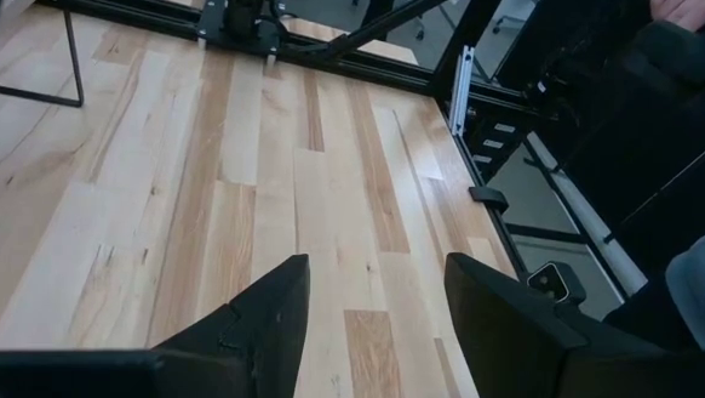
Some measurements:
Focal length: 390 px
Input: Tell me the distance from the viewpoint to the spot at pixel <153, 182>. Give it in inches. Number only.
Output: 16
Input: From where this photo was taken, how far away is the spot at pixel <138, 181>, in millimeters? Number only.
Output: 401
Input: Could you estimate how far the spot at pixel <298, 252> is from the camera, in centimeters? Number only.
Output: 41
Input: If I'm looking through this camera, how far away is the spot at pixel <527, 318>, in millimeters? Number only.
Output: 69
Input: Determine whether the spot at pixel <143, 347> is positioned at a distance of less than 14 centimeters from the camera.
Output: no
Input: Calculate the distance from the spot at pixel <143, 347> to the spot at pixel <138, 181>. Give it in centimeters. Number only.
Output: 18
